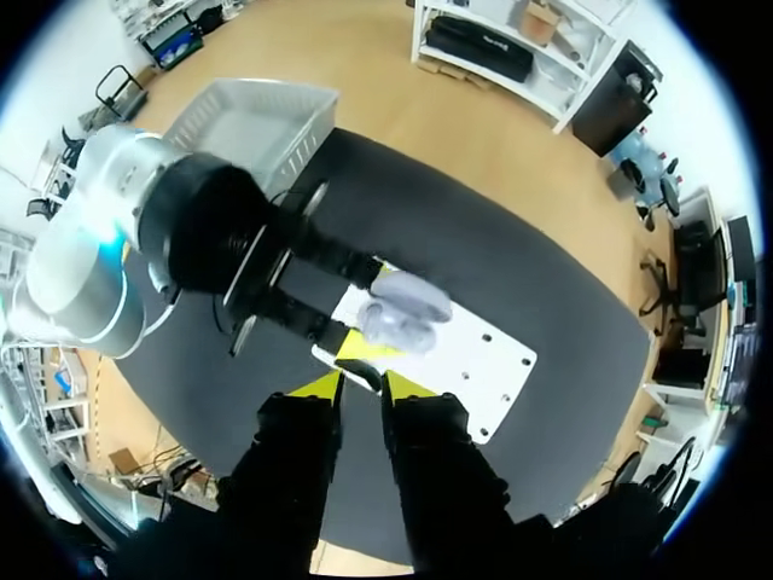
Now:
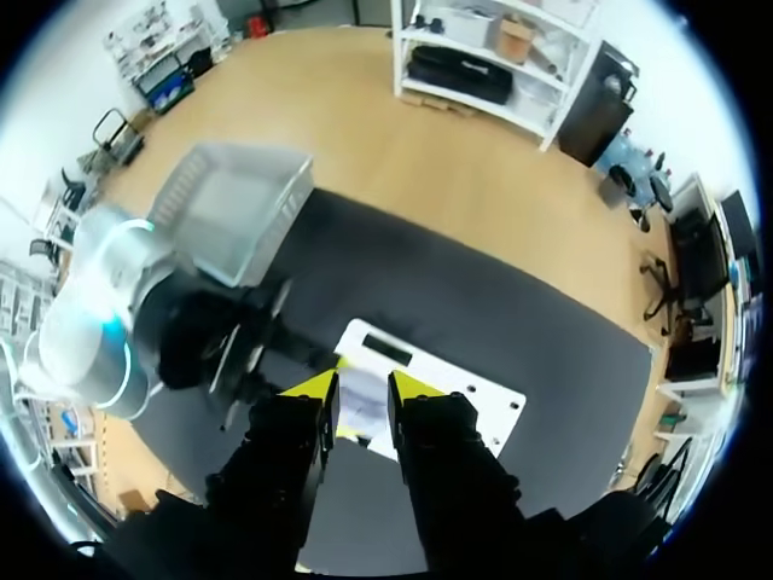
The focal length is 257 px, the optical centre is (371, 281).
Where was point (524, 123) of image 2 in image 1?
[541, 103]
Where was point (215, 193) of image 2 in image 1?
[228, 131]
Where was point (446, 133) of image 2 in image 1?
[461, 102]
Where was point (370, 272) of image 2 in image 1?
[389, 210]
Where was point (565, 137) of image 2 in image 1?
[580, 123]
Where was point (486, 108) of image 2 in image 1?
[503, 83]
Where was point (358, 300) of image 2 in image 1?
[376, 234]
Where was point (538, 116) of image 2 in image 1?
[555, 98]
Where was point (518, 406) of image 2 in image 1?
[530, 363]
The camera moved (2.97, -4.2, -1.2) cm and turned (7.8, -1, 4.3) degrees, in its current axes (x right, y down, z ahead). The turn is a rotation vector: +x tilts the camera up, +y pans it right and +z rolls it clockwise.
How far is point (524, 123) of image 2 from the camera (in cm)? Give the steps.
Match in image 1: (541, 103)
Lens distortion: too large to triangulate
Depth by eye ≈ 126.3 cm
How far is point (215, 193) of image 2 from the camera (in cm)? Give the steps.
Match in image 1: (228, 131)
Lens distortion: too large to triangulate
Depth by eye ≈ 46.6 cm
